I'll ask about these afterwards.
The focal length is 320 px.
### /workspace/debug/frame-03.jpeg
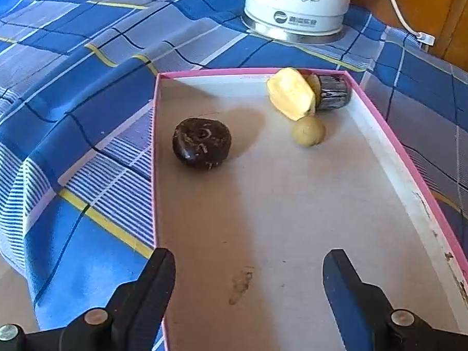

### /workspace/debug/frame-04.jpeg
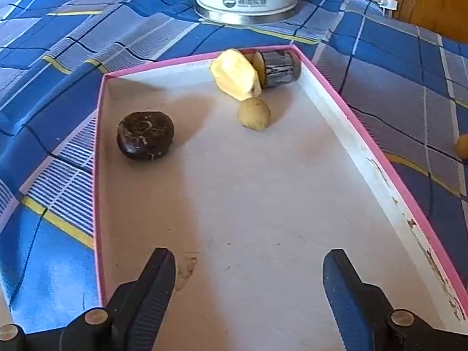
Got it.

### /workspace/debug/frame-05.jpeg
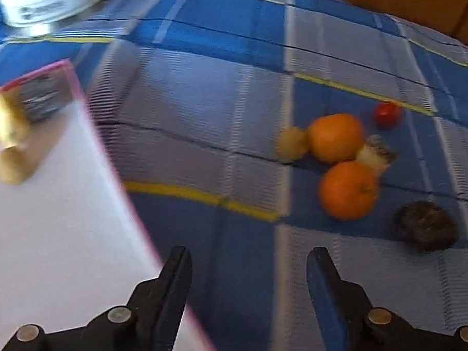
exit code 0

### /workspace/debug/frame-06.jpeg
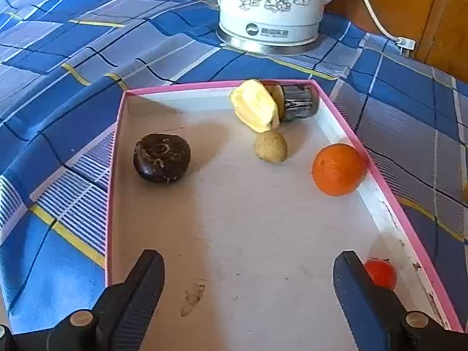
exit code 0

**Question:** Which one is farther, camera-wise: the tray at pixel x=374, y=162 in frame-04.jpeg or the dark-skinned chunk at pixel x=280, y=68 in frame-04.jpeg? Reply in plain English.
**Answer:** Comparing the dark-skinned chunk at pixel x=280, y=68 in frame-04.jpeg and the tray at pixel x=374, y=162 in frame-04.jpeg, the more distant object is the dark-skinned chunk.

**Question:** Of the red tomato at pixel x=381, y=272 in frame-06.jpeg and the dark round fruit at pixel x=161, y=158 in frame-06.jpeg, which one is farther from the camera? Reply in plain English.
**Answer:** Of the dark round fruit at pixel x=161, y=158 in frame-06.jpeg and the red tomato at pixel x=381, y=272 in frame-06.jpeg, the more remote from the camera is the dark round fruit.

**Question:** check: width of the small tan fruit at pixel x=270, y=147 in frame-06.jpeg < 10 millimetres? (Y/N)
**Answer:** N.

